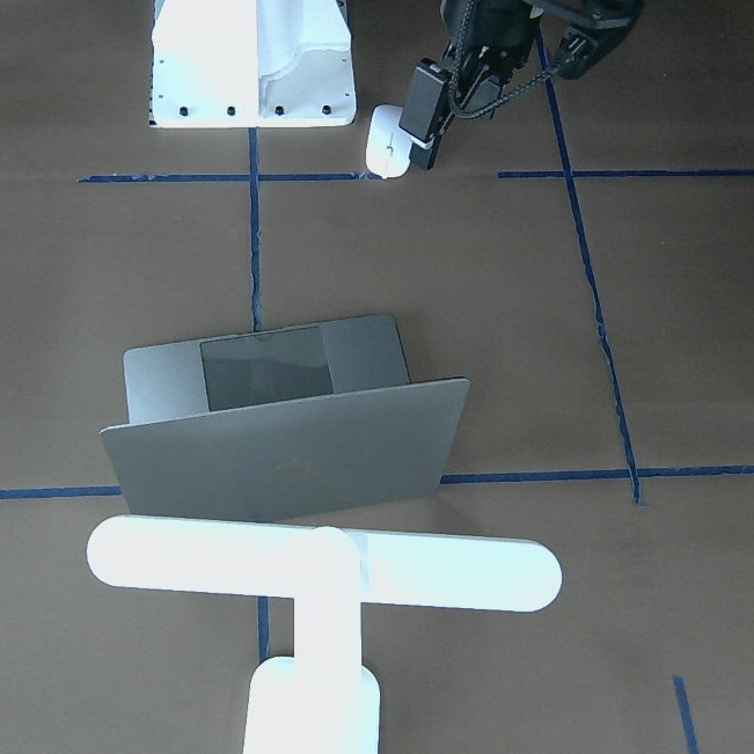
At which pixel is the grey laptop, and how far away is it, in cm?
(312, 421), 66.5 cm
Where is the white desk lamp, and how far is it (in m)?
(312, 722), 0.422 m
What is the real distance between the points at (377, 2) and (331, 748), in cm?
102.4
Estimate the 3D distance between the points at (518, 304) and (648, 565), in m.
0.322
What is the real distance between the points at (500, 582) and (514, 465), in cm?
40.6
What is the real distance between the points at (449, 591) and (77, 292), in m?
0.623
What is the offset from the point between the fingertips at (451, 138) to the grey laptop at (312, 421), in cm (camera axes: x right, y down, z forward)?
-12.1, 24.5, -3.3
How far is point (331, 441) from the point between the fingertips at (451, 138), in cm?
28.4
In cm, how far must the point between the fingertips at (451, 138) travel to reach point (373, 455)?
29.0
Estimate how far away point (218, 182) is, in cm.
99.2
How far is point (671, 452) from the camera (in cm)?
87.5
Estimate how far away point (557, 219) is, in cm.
99.5
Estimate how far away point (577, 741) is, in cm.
75.0
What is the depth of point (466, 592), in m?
0.461
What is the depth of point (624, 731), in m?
0.749
